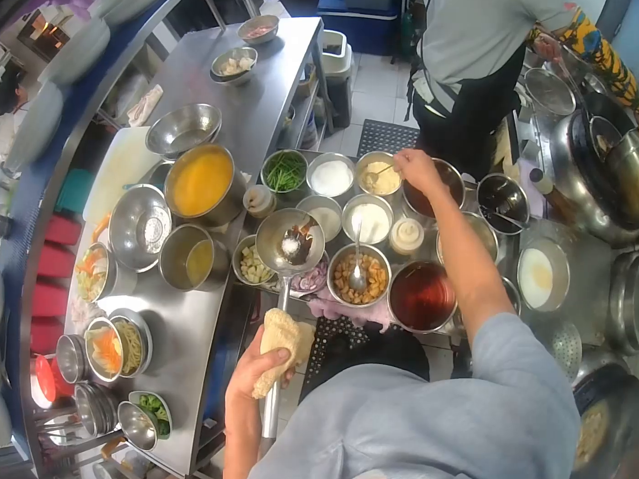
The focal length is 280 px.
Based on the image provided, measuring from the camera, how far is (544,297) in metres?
0.534

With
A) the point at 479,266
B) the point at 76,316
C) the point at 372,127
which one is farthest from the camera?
the point at 372,127

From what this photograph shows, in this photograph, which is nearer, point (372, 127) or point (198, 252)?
point (198, 252)

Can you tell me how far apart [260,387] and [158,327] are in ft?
1.452

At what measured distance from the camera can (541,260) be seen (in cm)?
53.8

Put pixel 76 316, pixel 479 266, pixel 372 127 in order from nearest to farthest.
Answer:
pixel 479 266 < pixel 76 316 < pixel 372 127

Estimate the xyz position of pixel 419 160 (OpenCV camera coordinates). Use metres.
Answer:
(0.199, -0.157, 0.515)

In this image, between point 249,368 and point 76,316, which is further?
point 76,316

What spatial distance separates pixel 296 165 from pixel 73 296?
90.6 cm

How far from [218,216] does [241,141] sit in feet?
0.919

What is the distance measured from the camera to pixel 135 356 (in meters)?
0.571

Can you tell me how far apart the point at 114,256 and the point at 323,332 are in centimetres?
102.5

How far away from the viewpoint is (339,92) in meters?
1.285

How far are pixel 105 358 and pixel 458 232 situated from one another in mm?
873

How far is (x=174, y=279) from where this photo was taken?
2.028 feet

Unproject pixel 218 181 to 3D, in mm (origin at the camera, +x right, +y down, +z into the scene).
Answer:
(-239, -142, 627)

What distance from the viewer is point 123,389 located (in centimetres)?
57.4

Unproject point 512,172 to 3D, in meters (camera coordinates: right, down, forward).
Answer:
(0.577, -0.208, 0.670)

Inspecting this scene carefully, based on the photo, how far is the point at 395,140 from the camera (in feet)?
4.998

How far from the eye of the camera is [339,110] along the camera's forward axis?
55.73 inches

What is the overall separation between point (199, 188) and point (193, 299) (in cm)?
28.0

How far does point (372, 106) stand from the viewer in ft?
5.350

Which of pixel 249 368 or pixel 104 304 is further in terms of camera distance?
pixel 104 304
